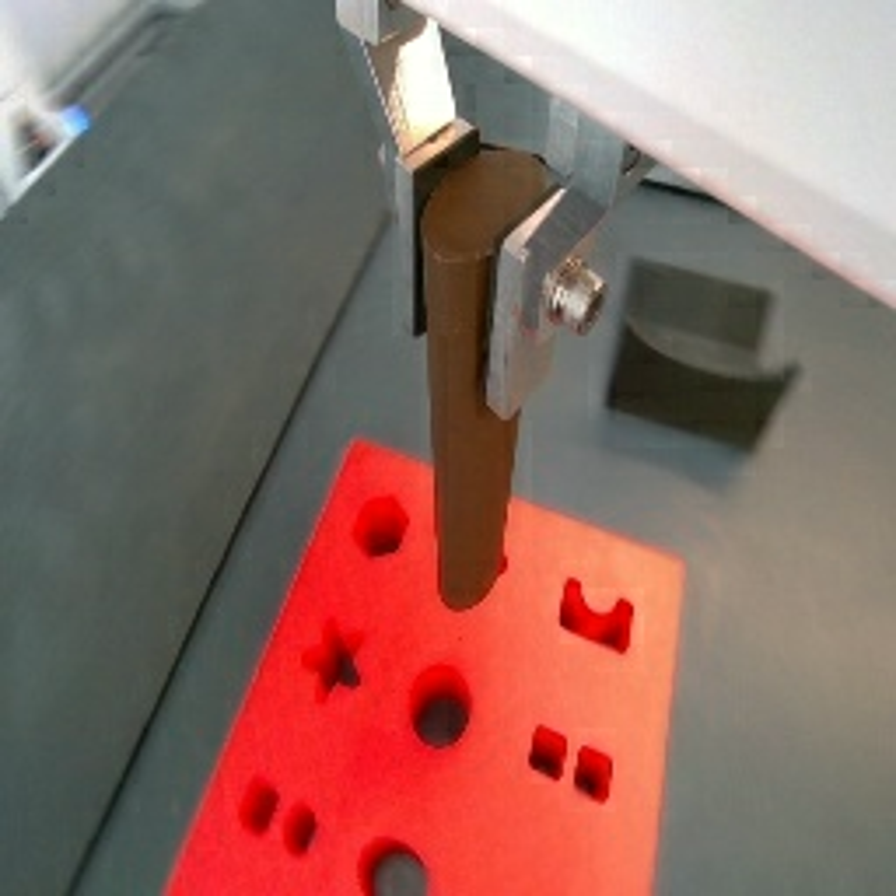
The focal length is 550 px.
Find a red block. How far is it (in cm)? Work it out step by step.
Position in the image: (561, 684)
Edges: (262, 665), (658, 813)
Size in pixels = sqrt((658 - 262)^2 + (813 - 665)^2) = 423 px
Real size: about 22.7 cm
Distance from the camera = focal length * real size / size in pixels = 550 * 22.7 / 423 = 29.5 cm
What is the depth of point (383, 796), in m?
0.29
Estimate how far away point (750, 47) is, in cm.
6.3
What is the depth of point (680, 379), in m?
0.41
